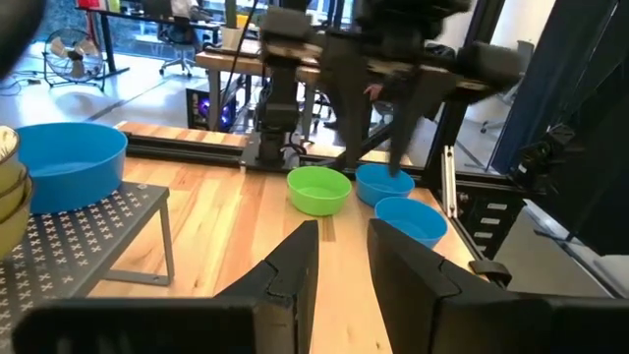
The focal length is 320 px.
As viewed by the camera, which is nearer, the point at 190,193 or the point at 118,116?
the point at 190,193

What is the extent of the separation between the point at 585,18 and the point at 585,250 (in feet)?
4.670

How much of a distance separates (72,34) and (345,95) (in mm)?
4689

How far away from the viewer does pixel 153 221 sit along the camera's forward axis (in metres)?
0.495

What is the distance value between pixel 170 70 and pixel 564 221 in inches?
175.60

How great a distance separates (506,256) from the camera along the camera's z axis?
182.2 cm

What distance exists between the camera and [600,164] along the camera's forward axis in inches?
71.23

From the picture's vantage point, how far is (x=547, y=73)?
2160 millimetres

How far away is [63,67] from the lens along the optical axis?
3569 mm

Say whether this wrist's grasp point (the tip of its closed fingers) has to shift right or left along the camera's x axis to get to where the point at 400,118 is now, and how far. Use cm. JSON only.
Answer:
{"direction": "right", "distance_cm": 5.4}

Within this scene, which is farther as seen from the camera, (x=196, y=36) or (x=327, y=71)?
(x=196, y=36)

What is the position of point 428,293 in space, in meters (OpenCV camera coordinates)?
(0.022, 0.023, 0.063)

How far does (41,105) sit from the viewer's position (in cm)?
292.2

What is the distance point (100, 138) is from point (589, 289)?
87.75 inches

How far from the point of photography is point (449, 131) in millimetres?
650

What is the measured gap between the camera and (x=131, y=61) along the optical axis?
13.362ft

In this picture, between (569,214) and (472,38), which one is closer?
(472,38)

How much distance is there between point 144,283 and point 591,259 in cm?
241.8

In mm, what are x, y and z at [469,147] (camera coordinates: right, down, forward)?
(1562, -338, 3246)

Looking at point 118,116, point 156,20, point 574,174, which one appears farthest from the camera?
point 156,20

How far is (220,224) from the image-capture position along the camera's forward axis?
511mm

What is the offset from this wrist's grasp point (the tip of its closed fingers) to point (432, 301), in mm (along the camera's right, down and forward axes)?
(12, 4, -48)

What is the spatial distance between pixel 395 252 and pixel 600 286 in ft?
7.471

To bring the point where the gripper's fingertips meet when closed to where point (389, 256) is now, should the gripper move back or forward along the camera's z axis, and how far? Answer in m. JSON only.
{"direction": "back", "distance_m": 0.025}

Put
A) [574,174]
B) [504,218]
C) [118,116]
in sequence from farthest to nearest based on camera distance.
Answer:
[118,116]
[574,174]
[504,218]

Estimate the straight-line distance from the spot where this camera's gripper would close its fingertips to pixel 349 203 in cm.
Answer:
51.3

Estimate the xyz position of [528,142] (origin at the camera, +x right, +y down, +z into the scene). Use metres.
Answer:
(1.543, -0.277, 2.302)
